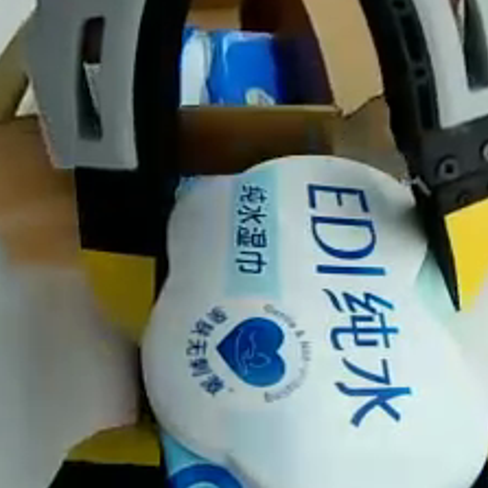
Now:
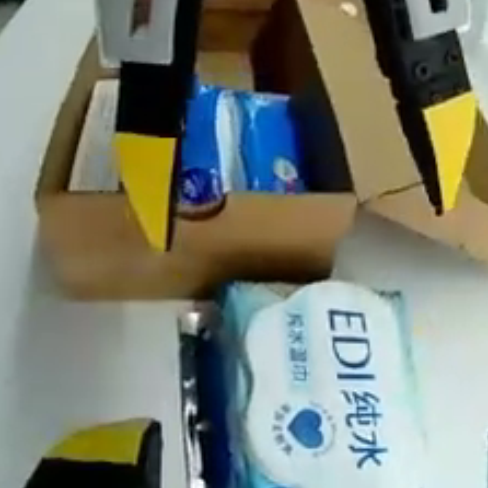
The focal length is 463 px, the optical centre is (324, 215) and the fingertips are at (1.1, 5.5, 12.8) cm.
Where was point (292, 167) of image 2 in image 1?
[269, 97]
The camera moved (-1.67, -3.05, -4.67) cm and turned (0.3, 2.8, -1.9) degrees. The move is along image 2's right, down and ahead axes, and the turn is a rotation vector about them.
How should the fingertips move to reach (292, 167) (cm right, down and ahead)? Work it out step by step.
Same point in image 1: (269, 97)
Lens distortion: small
Without the rotation = (269, 97) rotated by (-0.3, -2.8, 1.9) degrees = (250, 97)
Parallax in y = 97 - 167 = -70 px
Pixels from centre = 97 - 215 = -118 px
Depth = (focal length * move down - pixels from centre * move ahead) / parallax = (463 * (-3.05) - (-118) * (-4.67)) / (-70) = (-1412.15 - 551.06) / (-70) = -1963.21 / (-70) = 28.0 cm
Right of the camera = (x - centre x) * depth / focal length = (292 - 324) * 28.0 / 463 = -1.9 cm
Down from the camera = (y - centre y) * depth / focal length = (167 - 215) * 28.0 / 463 = -2.9 cm
Offset = (right, down, depth) - fingertips = (-1.9, -2.9, 28.0) - (1.1, 5.5, 12.8) = (-3.0, -8.4, 15.2) cm
Is that point where the fingertips would close? no
